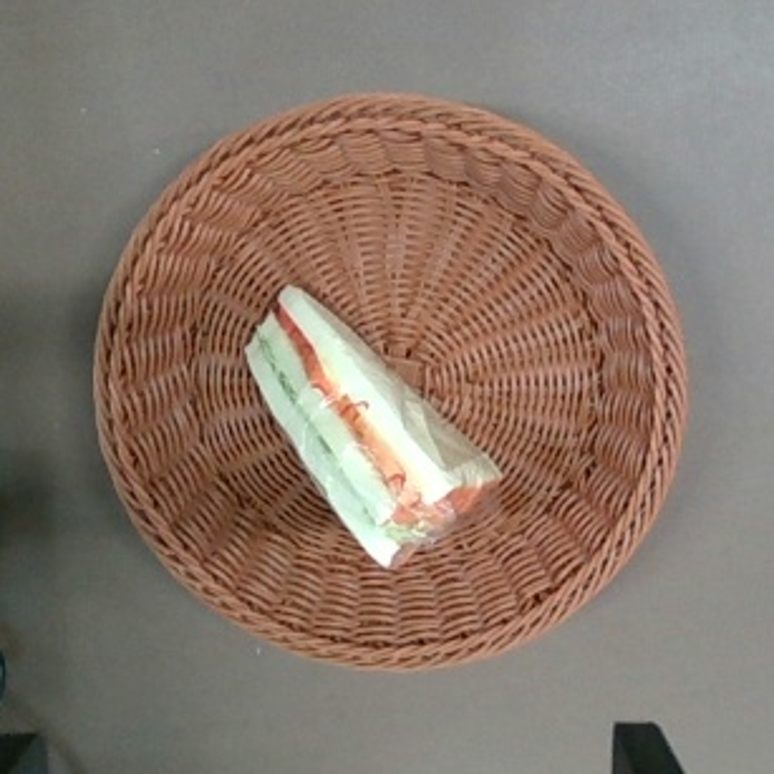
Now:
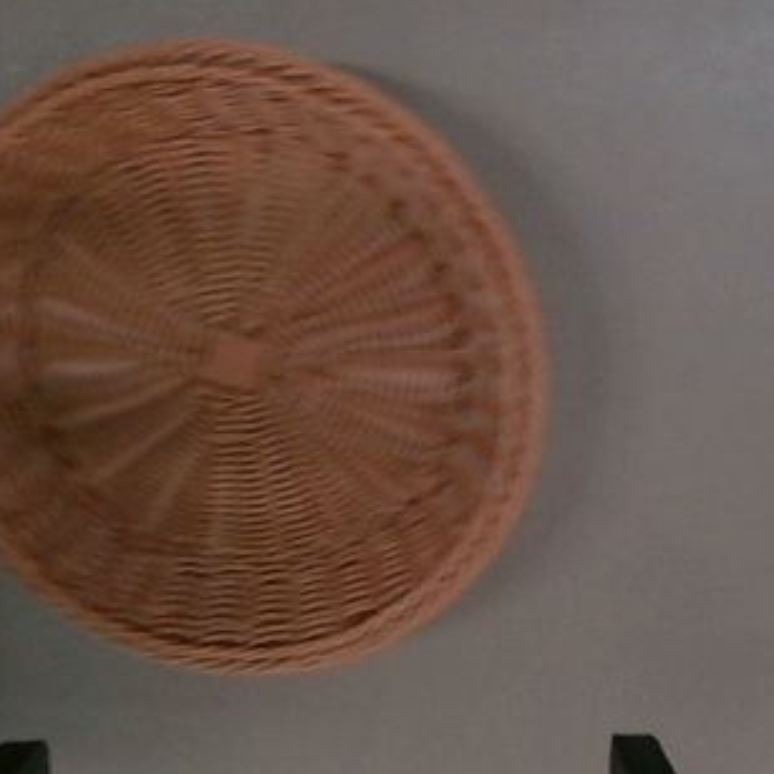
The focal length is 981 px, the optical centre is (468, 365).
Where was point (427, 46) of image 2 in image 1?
[526, 76]
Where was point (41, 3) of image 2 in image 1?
[175, 90]
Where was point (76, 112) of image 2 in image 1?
[234, 178]
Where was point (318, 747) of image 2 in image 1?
[502, 734]
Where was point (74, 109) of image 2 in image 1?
[231, 176]
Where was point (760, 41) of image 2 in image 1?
out of view
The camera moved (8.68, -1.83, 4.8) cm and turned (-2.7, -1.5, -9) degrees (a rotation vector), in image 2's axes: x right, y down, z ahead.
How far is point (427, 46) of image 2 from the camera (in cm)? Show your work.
Same point in image 1: (526, 76)
Lens distortion: small
Without the rotation = (526, 76) rotated by (2.7, 1.5, 9) degrees = (602, 39)
Disparity in x = 602 − 427 = 175 px
Pixels from centre = 602 − 468 = 134 px
Depth = (focal length × move right − pixels from centre × move ahead) ÷ disparity = (981 × 8.68 − 134 × 4.8) ÷ 175 = (8515.08 − 643.2) ÷ 175 = 7871.88 ÷ 175 = 45.0 cm
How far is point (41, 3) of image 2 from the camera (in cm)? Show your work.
Same point in image 1: (175, 90)
Lens distortion: small
Without the rotation = (175, 90) rotated by (2.7, 1.5, 9) degrees = (249, 1)
Disparity in x = 249 − 41 = 208 px
Pixels from centre = 249 − 468 = -219 px
Depth = (focal length × move right − pixels from centre × move ahead) ÷ disparity = (981 × 8.68 − (-219) × 4.8) ÷ 208 = (8515.08 − (-1051.2)) ÷ 208 = 9566.28 ÷ 208 = 46.0 cm
